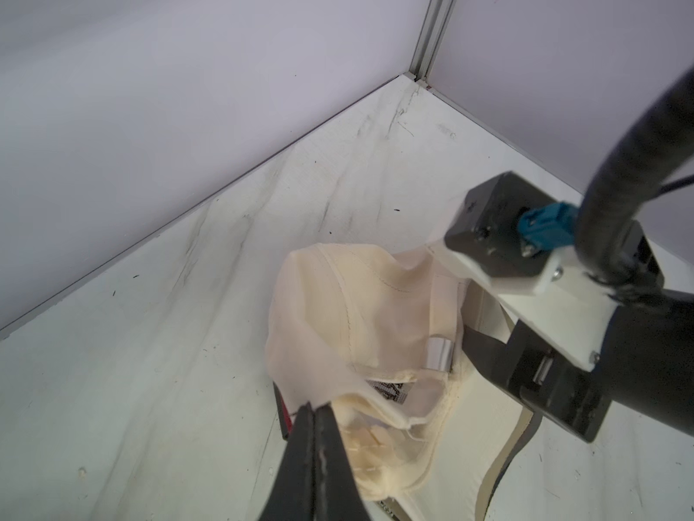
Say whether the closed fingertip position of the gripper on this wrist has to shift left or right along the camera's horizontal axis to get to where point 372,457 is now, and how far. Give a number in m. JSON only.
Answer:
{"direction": "right", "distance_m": 0.022}

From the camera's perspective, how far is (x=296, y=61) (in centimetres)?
36.5

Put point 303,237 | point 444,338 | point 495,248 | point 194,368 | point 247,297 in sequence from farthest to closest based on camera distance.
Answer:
1. point 303,237
2. point 247,297
3. point 194,368
4. point 444,338
5. point 495,248

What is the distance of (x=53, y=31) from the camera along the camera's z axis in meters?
0.184

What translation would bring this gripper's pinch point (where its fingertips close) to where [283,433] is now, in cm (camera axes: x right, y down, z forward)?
(-4.9, 9.9, 17.0)

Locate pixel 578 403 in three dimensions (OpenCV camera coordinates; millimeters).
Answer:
(116, 68, 162)

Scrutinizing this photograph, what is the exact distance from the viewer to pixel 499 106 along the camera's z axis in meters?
0.550

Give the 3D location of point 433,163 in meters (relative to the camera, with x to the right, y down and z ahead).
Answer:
(0.129, -0.139, 0.460)

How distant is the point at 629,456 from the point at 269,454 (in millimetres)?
352

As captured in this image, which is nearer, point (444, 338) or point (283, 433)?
point (444, 338)

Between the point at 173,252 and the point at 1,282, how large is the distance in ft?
0.522

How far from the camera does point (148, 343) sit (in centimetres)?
29.0

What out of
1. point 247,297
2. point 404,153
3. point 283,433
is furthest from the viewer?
point 404,153

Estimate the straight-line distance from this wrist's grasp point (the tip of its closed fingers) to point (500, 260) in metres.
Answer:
0.094

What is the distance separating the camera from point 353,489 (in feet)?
0.207

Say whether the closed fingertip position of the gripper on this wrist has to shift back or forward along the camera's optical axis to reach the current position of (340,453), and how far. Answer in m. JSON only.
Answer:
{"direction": "back", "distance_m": 0.023}

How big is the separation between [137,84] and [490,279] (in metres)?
0.317

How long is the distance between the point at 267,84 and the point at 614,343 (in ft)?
1.270

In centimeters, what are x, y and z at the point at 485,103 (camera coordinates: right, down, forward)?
(25.1, -27.1, 56.3)

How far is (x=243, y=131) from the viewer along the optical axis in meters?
0.373

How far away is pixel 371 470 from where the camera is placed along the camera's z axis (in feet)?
0.497

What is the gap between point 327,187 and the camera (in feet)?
1.350

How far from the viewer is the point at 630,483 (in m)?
0.308

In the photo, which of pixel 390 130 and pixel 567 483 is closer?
pixel 567 483

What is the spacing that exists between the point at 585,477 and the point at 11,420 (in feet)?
1.784

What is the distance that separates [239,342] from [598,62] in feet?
1.914

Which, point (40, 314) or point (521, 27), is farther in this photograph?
point (521, 27)
